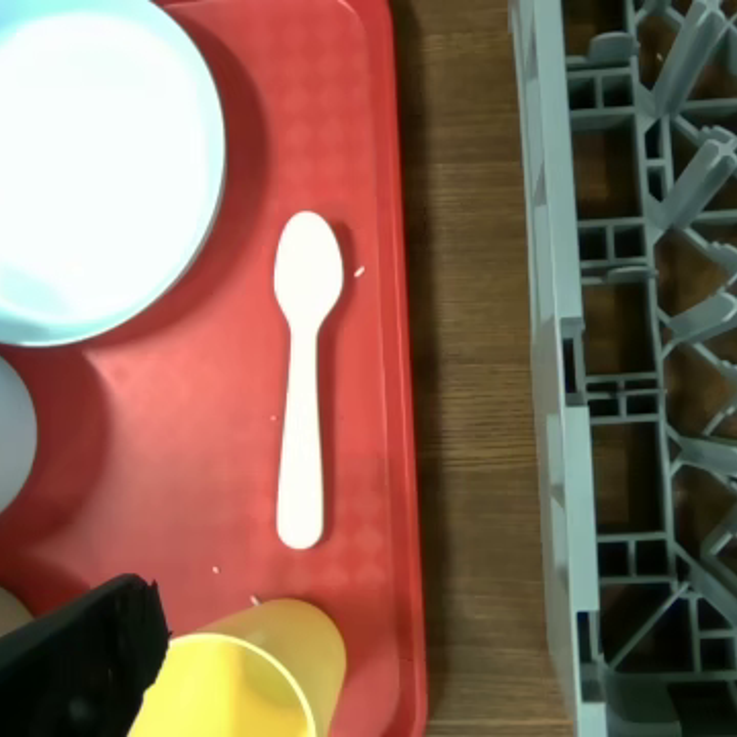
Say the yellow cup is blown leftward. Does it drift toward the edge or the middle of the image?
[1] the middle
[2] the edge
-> 2
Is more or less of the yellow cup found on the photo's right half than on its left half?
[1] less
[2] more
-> 1
